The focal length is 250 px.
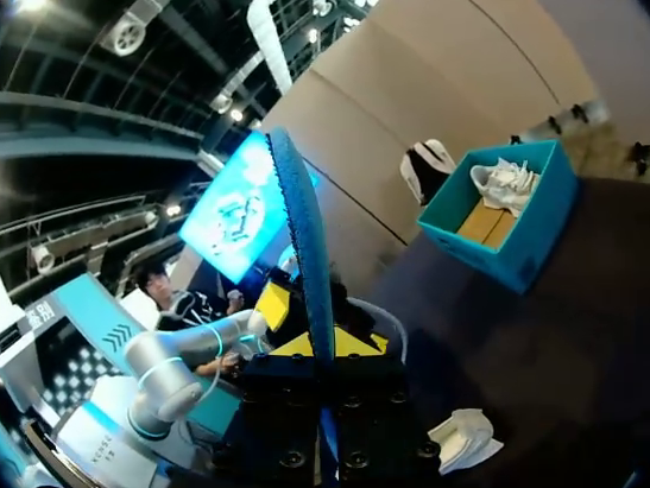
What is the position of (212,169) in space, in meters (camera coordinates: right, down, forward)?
(-2.469, -1.620, 4.897)

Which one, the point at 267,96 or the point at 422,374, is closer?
the point at 422,374

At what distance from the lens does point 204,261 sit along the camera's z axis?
2.41 m

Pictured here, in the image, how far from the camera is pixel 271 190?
5.950ft

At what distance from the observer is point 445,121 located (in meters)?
1.82

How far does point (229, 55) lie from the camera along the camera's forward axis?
3.62 meters

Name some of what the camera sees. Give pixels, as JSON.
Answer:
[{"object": "insole", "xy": [300, 232]}]

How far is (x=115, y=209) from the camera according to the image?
3.88 m

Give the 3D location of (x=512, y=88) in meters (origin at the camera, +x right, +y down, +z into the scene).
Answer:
(1.515, -1.243, 1.287)

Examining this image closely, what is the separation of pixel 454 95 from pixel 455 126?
11.98 inches

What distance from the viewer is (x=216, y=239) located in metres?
1.83

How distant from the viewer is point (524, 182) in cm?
42.4

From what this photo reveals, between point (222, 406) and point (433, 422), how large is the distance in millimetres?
2559

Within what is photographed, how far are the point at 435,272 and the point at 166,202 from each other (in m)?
5.92

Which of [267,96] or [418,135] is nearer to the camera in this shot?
[418,135]

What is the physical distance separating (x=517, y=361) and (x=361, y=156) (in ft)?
6.18

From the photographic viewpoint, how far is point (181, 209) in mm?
5151

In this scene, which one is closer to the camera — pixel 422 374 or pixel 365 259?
pixel 422 374
